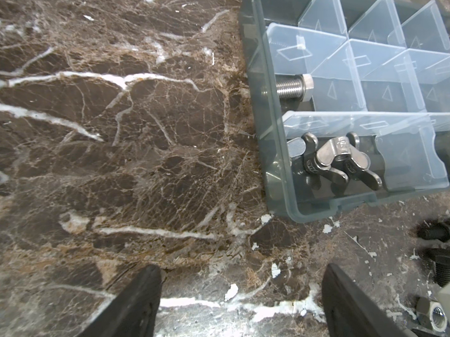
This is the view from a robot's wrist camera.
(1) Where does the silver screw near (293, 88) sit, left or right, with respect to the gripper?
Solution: Easy: right.
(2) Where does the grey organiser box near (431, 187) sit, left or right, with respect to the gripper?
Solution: Easy: right.
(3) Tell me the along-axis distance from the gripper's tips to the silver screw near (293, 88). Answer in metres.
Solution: 0.140m from the fingertips.
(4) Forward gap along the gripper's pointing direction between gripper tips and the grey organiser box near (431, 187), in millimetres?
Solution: 94mm in the pointing direction.
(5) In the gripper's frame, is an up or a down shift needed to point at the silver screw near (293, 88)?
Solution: Move up.
